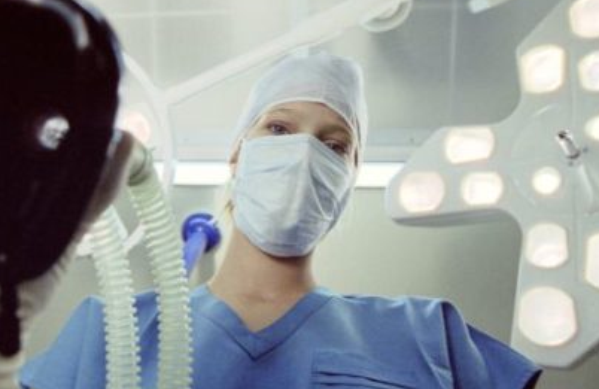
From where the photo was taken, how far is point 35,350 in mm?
1232

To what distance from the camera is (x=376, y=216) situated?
1207mm

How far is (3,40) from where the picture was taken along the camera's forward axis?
1.09ft

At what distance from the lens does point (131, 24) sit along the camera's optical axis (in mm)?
1194

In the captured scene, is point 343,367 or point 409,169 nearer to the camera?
point 343,367

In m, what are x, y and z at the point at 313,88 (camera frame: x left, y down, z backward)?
(-0.02, -0.18, -0.97)

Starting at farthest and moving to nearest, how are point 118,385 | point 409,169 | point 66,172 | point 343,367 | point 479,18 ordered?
point 479,18 → point 409,169 → point 343,367 → point 118,385 → point 66,172

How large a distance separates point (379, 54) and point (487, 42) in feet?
0.73

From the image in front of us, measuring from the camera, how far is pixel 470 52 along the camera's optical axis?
120cm

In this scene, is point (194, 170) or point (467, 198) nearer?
point (467, 198)

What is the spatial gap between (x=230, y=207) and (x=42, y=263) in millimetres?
691

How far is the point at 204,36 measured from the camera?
120 cm

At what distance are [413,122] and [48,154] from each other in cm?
98

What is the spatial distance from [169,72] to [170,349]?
2.52ft

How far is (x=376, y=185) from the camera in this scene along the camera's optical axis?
120 centimetres

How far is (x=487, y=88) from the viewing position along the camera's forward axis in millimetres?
1222

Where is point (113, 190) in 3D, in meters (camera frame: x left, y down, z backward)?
(0.15, 0.00, -0.46)

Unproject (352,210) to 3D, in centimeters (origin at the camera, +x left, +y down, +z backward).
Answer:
(-11, 3, -120)

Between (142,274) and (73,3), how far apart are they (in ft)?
3.07

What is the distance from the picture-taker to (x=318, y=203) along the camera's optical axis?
2.97 feet

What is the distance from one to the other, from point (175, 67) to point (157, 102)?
0.25 meters

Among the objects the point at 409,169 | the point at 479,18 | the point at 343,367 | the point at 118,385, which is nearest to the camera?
the point at 118,385

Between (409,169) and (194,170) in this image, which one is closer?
(409,169)
